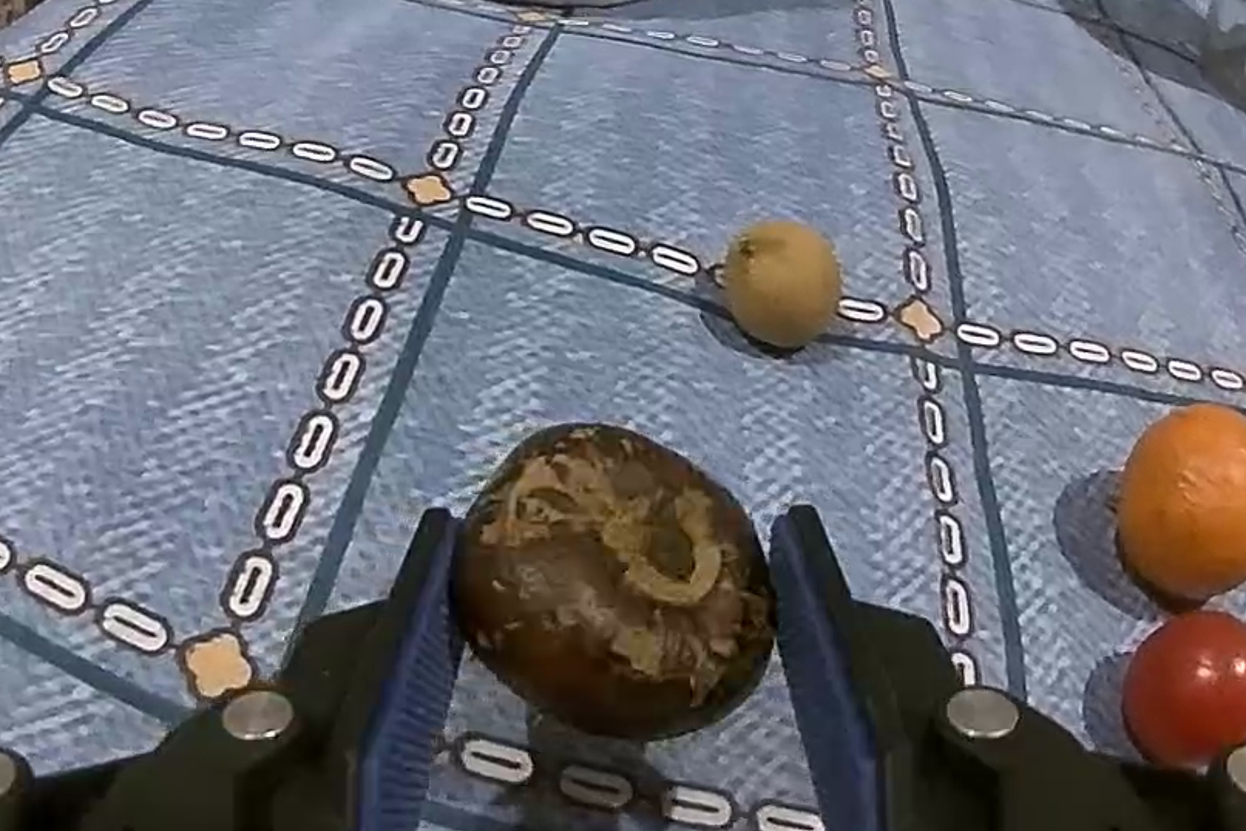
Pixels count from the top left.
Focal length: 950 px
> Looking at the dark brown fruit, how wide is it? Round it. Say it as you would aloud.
four centimetres
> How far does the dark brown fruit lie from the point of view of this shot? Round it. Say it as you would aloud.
eleven centimetres
